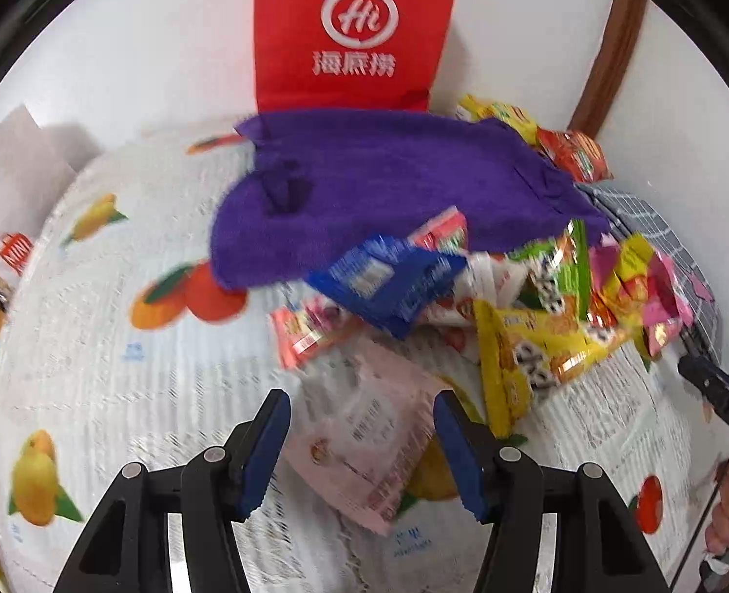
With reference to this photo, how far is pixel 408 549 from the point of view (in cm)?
9.2

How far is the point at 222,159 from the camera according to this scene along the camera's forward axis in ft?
0.878

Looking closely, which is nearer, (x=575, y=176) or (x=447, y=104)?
(x=575, y=176)

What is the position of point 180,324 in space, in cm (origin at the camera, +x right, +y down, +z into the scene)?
(-10.6, 1.4, 14.9)

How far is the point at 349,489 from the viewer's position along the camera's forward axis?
0.357 ft

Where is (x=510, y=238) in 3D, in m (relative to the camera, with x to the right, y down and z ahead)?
(0.109, -0.045, 0.203)

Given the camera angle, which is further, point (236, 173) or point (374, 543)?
point (236, 173)

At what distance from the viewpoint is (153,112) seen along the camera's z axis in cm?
30.7

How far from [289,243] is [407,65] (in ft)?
0.986

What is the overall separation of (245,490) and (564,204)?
0.369 metres

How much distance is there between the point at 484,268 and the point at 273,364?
12.3 cm

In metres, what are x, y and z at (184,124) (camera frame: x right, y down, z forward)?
(-0.272, -0.271, 0.343)

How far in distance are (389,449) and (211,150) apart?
34.0 cm

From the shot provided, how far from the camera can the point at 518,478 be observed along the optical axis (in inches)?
2.32

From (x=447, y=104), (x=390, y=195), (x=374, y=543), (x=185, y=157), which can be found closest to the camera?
(x=374, y=543)

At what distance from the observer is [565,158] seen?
35.8 centimetres

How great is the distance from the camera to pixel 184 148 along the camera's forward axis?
28.9 centimetres

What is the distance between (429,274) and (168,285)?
15.9 cm

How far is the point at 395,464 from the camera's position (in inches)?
4.50

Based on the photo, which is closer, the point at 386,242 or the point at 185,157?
the point at 386,242

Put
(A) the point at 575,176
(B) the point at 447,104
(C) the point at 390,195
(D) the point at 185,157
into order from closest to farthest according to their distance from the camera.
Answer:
(C) the point at 390,195 → (D) the point at 185,157 → (A) the point at 575,176 → (B) the point at 447,104

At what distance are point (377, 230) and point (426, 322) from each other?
6.0 cm

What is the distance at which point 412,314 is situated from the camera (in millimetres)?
126
